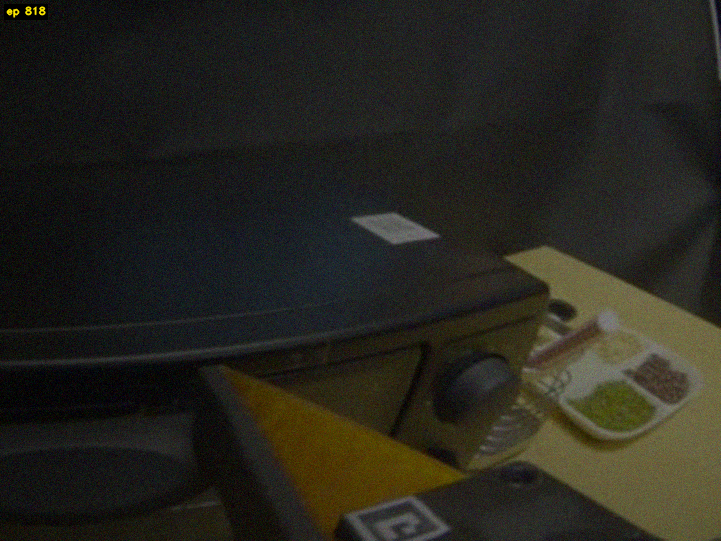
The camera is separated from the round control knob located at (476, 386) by 24.9 cm.
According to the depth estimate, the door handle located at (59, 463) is 13.3 cm from the camera.
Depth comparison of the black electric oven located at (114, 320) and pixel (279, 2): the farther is pixel (279, 2).
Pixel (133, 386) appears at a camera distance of 17.0 cm.
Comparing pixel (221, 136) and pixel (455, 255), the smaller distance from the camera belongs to pixel (455, 255).
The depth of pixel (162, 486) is 14.5 cm.
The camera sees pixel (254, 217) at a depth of 29.8 cm.
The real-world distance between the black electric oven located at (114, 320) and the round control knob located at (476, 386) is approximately 15.4 cm.
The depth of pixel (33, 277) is 19.9 cm.
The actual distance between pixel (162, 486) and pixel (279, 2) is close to 48.4 cm.
